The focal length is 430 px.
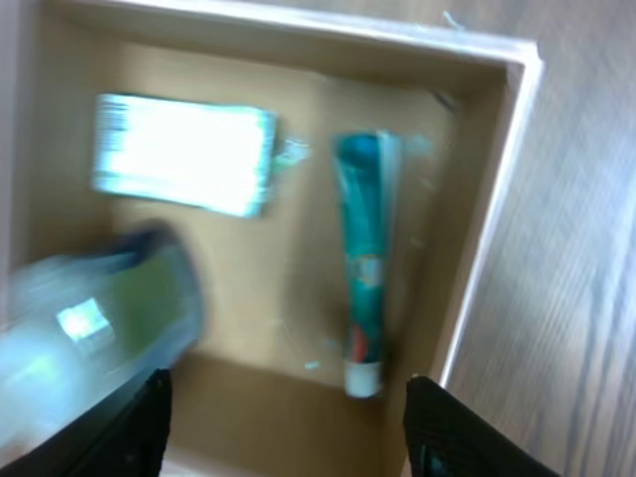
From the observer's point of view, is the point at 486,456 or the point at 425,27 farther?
the point at 425,27

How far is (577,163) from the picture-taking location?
0.228 metres

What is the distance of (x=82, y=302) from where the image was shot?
164 millimetres

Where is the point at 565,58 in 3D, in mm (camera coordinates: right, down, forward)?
(120, -88, 218)

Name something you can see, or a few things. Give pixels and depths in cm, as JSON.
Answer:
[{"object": "teal tube", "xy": [365, 252], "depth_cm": 23.5}]

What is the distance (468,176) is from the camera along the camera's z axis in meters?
0.168

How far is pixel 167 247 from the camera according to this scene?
0.781 ft

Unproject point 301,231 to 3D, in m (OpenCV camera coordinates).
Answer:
(-0.010, -0.004, 0.251)

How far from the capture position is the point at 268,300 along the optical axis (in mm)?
263

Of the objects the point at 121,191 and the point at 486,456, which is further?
the point at 121,191

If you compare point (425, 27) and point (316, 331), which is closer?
point (425, 27)

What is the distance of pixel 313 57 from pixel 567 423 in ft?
0.812

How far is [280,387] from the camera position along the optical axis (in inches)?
10.18

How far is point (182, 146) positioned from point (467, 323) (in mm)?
186

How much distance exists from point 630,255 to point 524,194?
6.3cm

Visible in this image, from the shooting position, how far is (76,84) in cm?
19.5

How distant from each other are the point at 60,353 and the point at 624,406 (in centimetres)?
29.0

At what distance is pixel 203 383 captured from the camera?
247mm
